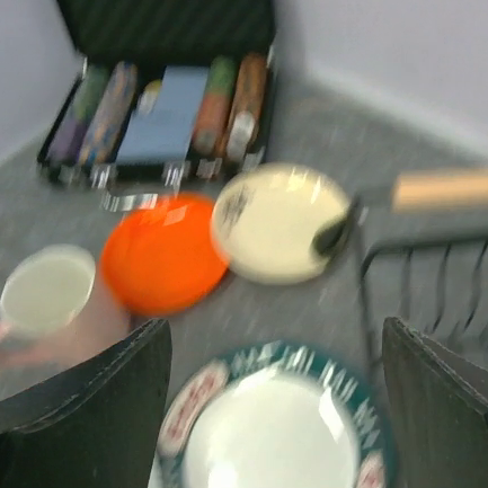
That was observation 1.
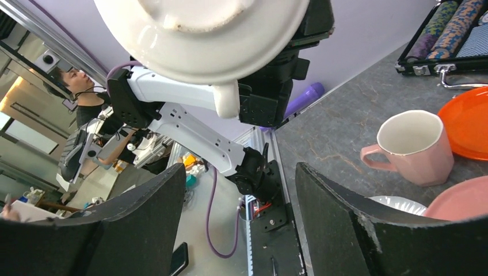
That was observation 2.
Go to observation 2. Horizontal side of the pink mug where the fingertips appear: left
